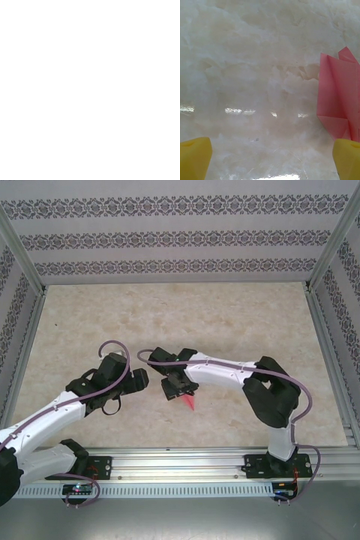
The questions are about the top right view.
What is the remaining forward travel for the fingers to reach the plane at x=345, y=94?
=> Approx. 13.9 cm
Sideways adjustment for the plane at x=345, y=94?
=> Right by 11.5 cm
